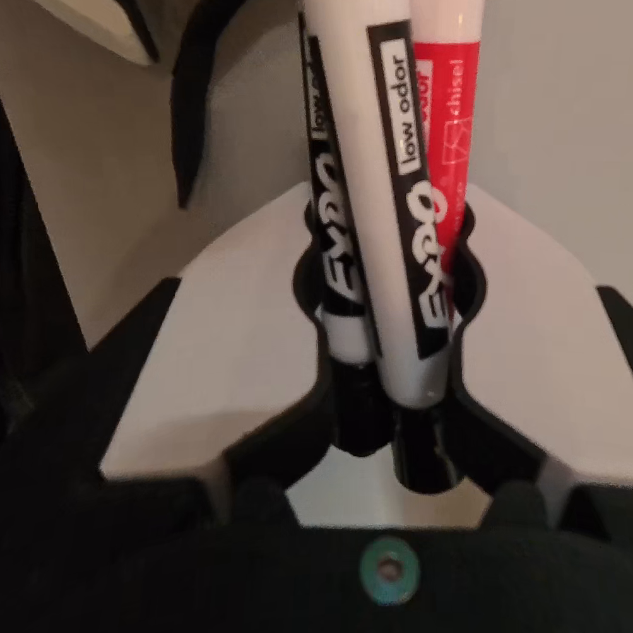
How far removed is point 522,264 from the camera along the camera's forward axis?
0.10 m

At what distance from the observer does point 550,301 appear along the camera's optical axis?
0.09 m

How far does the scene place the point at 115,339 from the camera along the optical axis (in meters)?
0.09

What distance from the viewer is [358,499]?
22.1 cm

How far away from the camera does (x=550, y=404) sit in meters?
0.07

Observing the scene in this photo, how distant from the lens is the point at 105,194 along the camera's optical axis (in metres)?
0.18

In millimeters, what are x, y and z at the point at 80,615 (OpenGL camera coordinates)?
(-20, -26, -57)

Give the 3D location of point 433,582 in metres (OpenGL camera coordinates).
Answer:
(0.012, -0.025, -0.055)

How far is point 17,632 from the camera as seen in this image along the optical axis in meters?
0.06

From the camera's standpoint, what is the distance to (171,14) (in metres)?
0.15

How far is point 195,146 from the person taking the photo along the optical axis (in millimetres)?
166
